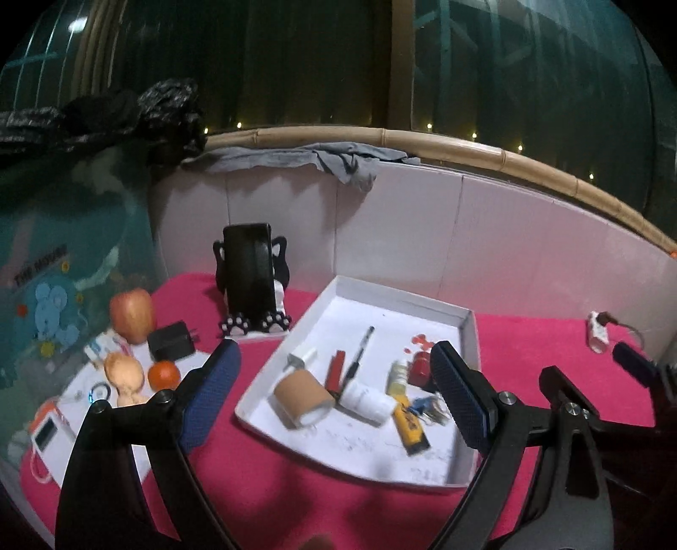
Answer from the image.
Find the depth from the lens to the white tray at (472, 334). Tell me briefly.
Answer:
361 mm, roughly.
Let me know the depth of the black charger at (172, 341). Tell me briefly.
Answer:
It's 300 mm away.
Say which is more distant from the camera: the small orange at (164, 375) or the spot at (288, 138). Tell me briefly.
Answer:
The spot at (288, 138), by depth.
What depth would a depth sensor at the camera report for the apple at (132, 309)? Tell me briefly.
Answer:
298 mm, roughly.
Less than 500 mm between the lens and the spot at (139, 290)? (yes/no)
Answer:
Yes.
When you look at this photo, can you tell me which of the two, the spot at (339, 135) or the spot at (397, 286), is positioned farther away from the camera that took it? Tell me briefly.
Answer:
The farther one is the spot at (397, 286).
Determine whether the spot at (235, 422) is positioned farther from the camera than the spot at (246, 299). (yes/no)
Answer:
No.
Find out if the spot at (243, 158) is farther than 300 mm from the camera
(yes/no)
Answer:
Yes.
